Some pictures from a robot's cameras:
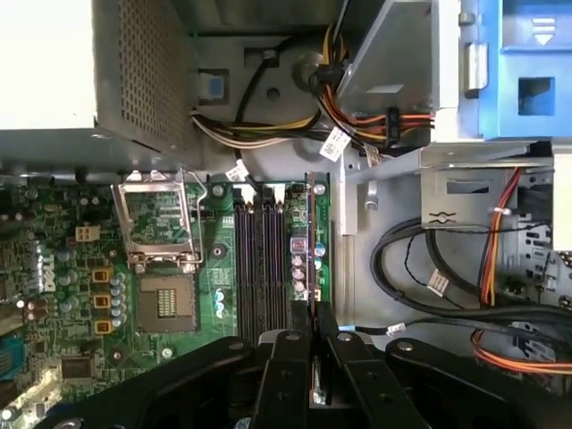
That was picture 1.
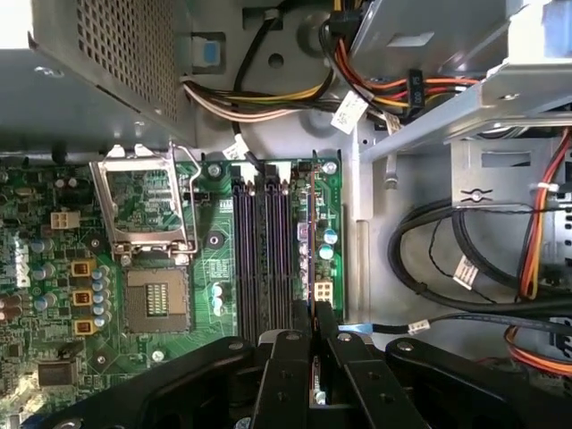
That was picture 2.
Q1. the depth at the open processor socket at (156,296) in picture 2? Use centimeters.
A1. 22.1

